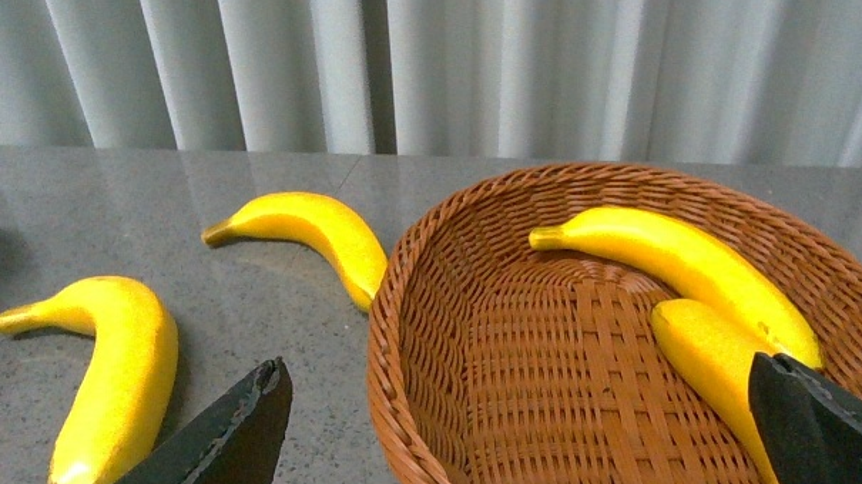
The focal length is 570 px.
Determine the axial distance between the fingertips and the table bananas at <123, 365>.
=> 13.6 centimeters along the approach axis.
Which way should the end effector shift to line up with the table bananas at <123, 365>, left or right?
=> Hmm, left.
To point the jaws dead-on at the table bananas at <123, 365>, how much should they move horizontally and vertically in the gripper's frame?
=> You'd move 17.5 centimeters to the left and 12.3 centimeters down.
